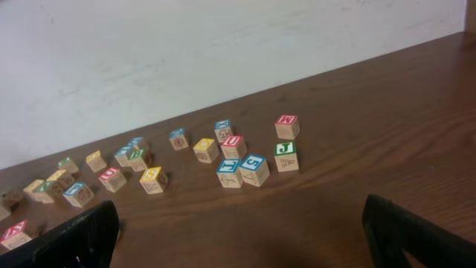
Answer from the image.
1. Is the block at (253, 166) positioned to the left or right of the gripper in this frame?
right
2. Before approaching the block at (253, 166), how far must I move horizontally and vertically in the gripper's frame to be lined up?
right by 2.4 cm, down by 10.9 cm
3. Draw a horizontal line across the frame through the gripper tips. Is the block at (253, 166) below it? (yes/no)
no
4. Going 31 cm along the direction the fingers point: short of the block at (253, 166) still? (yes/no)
no
